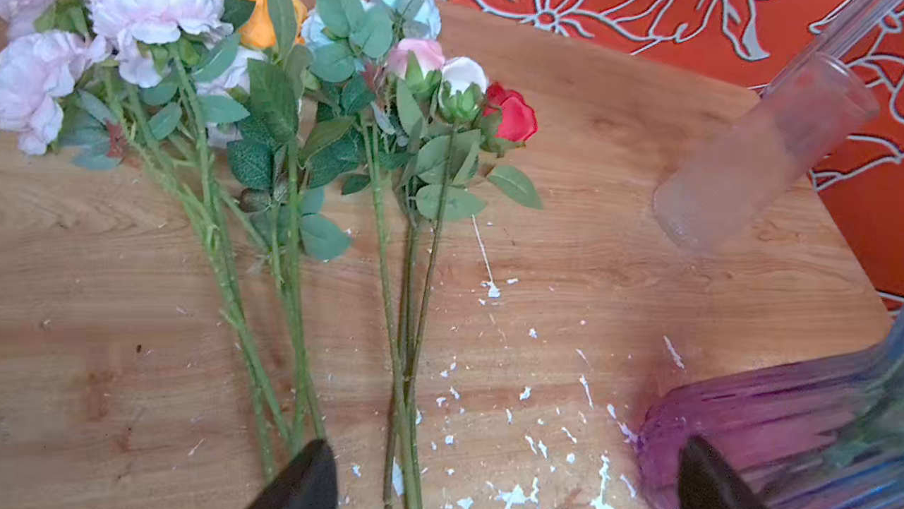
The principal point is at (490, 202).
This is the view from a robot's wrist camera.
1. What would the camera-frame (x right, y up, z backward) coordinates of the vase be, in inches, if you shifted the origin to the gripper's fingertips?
[6.7, -2.3, -5.3]
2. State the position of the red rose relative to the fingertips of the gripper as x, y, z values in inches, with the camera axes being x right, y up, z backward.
[0.6, 4.3, -14.0]
